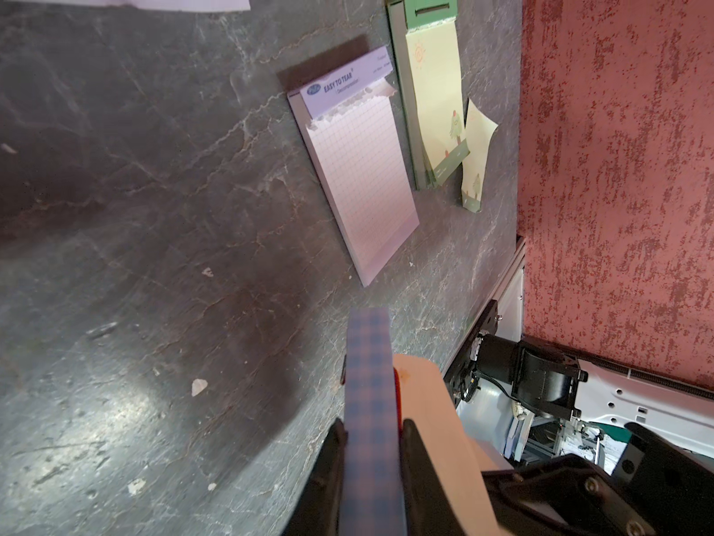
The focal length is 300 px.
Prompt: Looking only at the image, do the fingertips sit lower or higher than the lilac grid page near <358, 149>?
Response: lower

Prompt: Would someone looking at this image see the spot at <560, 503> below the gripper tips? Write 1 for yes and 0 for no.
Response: 1

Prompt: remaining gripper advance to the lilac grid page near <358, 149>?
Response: about 6.9 in

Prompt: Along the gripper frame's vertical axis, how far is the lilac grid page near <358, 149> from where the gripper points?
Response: up: 2.3 in

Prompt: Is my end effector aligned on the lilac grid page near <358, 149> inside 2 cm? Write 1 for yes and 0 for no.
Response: 0

